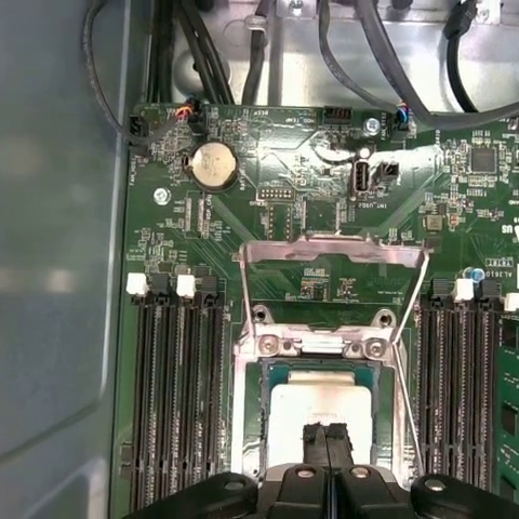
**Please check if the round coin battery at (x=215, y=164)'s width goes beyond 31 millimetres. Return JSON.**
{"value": false}

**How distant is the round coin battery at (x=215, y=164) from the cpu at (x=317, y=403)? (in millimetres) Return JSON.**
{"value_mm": 113}

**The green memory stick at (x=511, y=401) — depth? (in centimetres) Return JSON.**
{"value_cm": 17.3}

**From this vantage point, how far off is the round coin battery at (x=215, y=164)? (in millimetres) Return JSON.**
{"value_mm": 190}

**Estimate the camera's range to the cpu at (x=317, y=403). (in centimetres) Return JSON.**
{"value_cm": 18.1}

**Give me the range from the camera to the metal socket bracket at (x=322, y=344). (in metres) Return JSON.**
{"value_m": 0.186}

